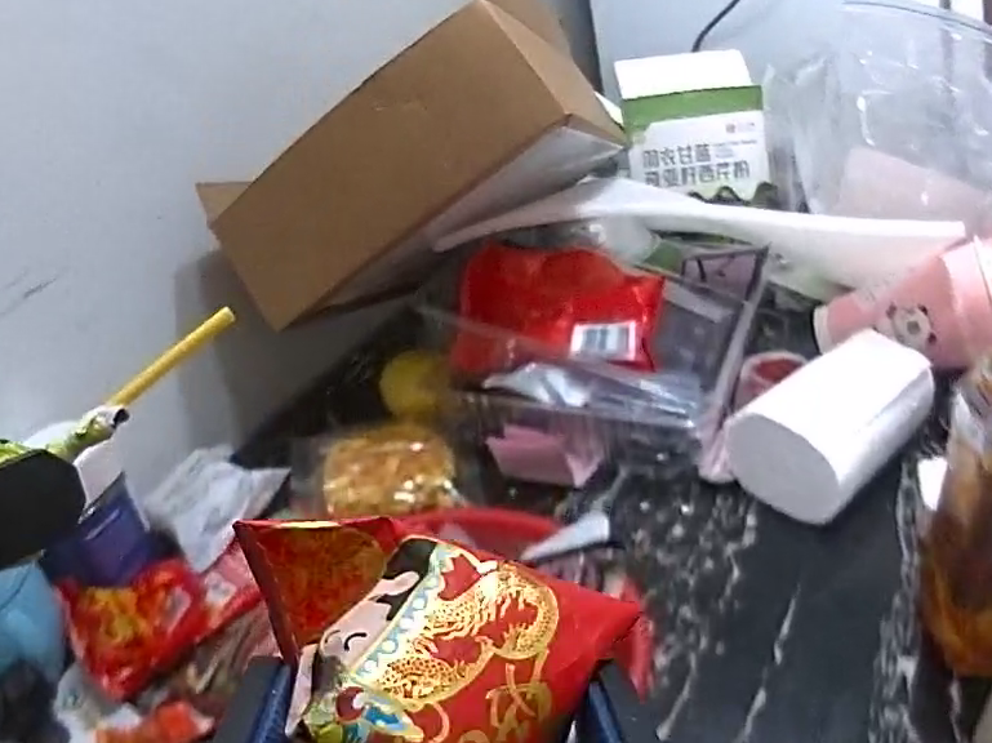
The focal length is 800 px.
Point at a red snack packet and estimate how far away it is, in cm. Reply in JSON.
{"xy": [579, 302], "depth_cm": 51.3}
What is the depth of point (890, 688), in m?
0.32
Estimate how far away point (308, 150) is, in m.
0.44
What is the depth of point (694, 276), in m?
0.56
